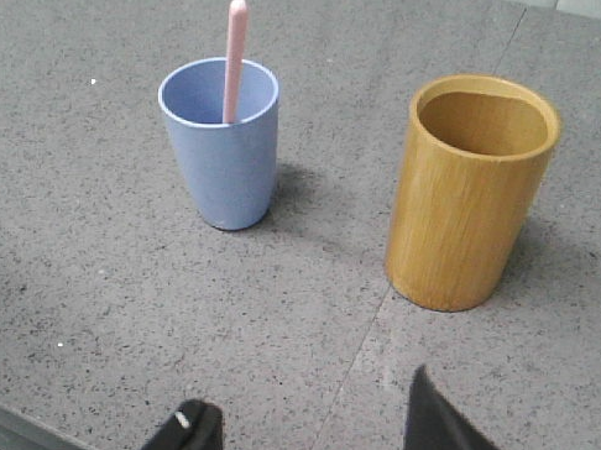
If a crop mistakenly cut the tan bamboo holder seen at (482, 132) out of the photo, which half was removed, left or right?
right
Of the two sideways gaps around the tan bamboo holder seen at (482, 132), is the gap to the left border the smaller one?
no
